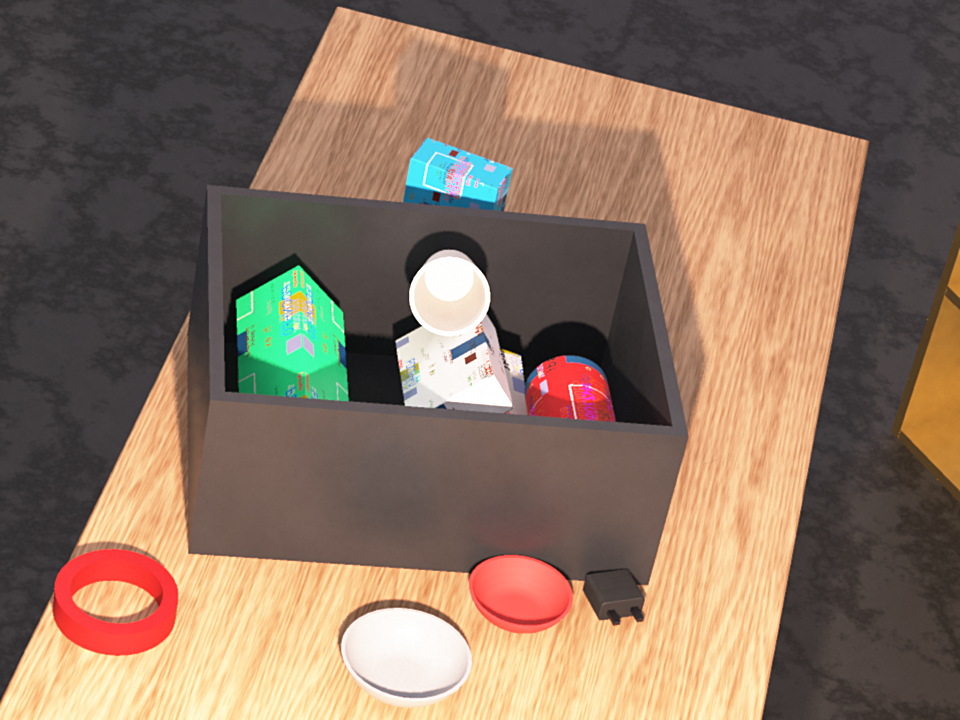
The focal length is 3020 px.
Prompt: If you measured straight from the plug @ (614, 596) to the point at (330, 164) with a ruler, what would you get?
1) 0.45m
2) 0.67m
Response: 2

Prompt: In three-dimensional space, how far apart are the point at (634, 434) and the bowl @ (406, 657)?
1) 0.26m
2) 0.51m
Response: 1

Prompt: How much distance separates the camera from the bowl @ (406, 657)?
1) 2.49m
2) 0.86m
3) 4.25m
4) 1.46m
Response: 1

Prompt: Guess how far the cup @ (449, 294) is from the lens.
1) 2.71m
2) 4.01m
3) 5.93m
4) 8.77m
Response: 1

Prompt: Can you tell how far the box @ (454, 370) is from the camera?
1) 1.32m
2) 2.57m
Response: 2

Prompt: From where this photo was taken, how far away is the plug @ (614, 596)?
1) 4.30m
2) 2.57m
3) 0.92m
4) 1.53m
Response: 2

